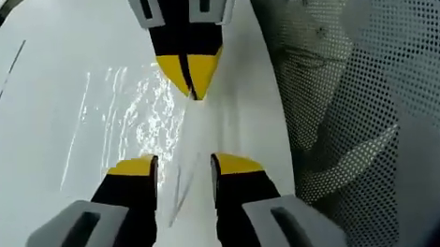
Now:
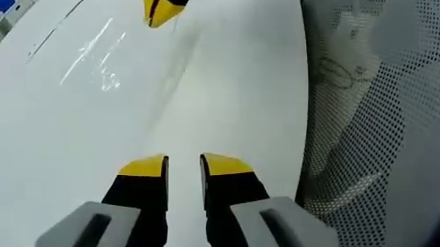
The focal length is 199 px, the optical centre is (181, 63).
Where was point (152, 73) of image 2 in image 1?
[103, 132]
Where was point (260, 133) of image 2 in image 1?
hidden
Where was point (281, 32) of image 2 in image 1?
[236, 42]
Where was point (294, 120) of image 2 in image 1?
[276, 152]
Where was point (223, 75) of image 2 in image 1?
[180, 119]
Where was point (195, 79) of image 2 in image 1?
[150, 132]
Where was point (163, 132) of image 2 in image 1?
hidden
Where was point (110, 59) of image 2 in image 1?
[58, 121]
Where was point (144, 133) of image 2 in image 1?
hidden
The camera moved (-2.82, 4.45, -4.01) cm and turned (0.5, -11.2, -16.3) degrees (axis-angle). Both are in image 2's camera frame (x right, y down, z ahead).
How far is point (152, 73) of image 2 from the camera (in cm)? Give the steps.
In image 1: (103, 132)
Lens distortion: too large to triangulate
Depth: about 25.7 cm
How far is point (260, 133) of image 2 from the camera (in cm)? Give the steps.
In image 1: hidden, so can't triangulate
Depth: about 16.8 cm
